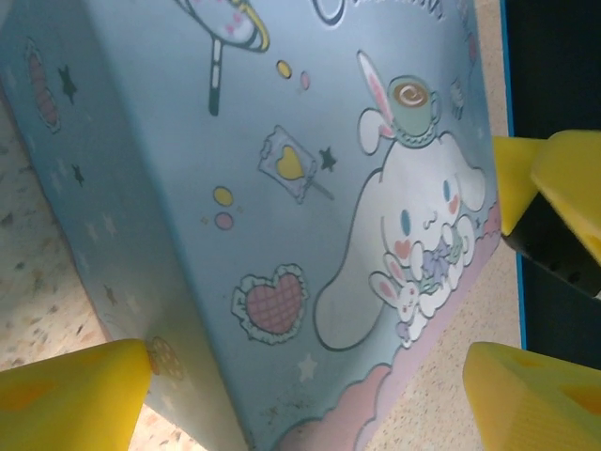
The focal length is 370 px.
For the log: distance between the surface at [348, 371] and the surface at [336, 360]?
Looks like 0.006 m.
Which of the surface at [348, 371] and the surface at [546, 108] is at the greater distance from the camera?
The surface at [546, 108] is deeper.
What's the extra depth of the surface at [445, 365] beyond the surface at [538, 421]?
Approximately 0.248 m.
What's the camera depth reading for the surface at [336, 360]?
0.083 m, roughly.
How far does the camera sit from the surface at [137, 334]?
0.092 m.
